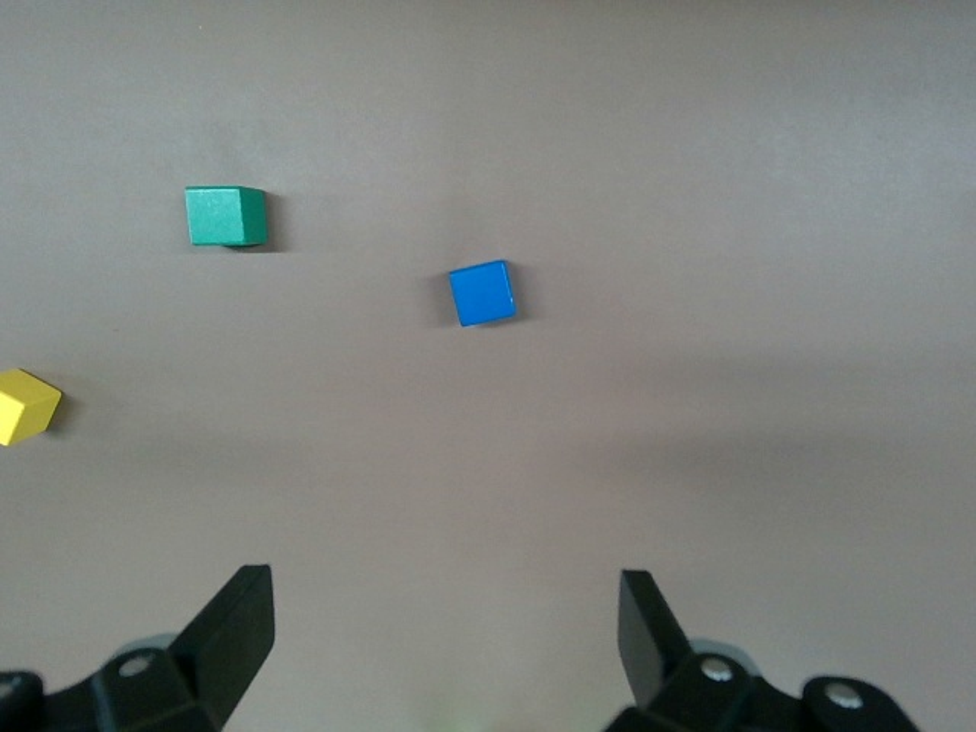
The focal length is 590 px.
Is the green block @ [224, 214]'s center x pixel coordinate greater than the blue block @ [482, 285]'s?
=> no
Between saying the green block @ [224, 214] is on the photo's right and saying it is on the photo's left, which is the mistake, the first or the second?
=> the first
